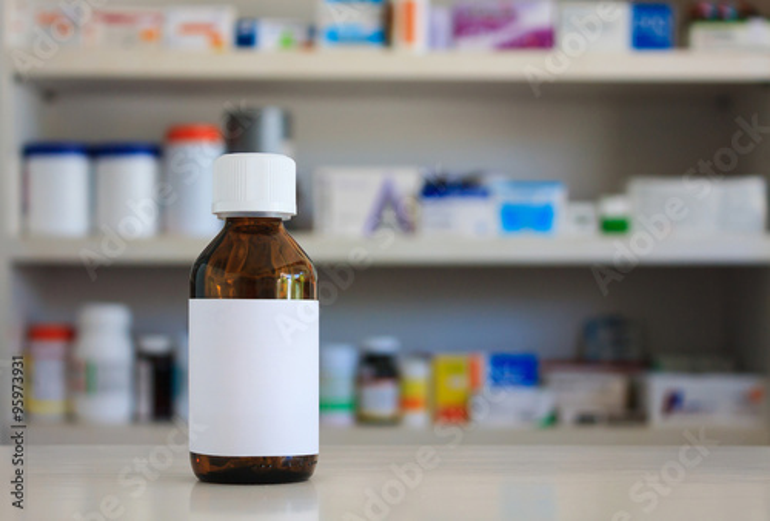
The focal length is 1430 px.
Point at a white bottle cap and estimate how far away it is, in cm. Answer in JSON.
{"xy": [254, 185], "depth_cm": 61.4}
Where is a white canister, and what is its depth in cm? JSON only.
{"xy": [103, 366], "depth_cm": 115.8}
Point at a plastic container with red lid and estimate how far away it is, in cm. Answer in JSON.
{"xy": [191, 178], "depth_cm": 116.7}
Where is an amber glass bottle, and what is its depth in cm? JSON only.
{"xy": [254, 333], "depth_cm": 60.3}
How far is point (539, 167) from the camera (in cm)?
128.4
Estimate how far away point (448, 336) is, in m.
1.277
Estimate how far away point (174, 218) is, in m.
1.174
